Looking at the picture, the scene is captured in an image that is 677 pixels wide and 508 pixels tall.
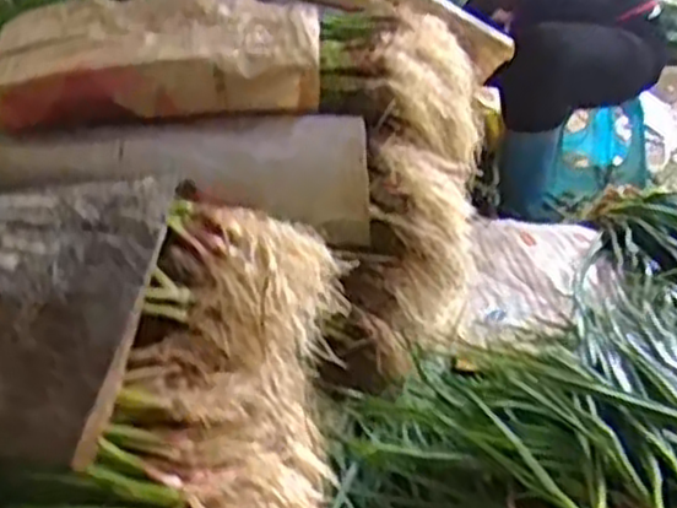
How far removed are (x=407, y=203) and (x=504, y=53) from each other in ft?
1.809

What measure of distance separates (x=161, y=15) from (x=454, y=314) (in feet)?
1.854

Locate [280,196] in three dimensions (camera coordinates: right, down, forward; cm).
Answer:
(-7.1, -6.9, 110.6)

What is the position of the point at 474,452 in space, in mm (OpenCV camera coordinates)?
(137, 200, 920)

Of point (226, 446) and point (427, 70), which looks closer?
point (226, 446)

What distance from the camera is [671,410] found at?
831mm

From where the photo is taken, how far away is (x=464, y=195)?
48.88 inches

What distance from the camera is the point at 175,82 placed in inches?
45.44

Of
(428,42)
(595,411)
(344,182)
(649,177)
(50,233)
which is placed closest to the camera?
(595,411)

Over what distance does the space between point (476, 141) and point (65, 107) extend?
0.541 meters

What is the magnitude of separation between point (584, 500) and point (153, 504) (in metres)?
0.400

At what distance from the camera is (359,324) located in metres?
1.132

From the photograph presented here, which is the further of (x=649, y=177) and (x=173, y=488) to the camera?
(x=649, y=177)

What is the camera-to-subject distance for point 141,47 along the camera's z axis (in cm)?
114.8

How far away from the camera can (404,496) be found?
37.16 inches

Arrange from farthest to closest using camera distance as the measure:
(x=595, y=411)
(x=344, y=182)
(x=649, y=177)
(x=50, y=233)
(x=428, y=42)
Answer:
(x=649, y=177)
(x=428, y=42)
(x=344, y=182)
(x=50, y=233)
(x=595, y=411)

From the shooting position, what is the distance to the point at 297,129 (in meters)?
1.142

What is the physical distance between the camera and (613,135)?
8.511ft

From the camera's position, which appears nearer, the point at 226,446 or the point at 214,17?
the point at 226,446

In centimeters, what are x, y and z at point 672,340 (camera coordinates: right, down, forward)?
(36.6, 9.5, 100.4)

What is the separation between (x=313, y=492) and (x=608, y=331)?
376 mm

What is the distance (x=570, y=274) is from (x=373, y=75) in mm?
663

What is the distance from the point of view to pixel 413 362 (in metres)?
1.141
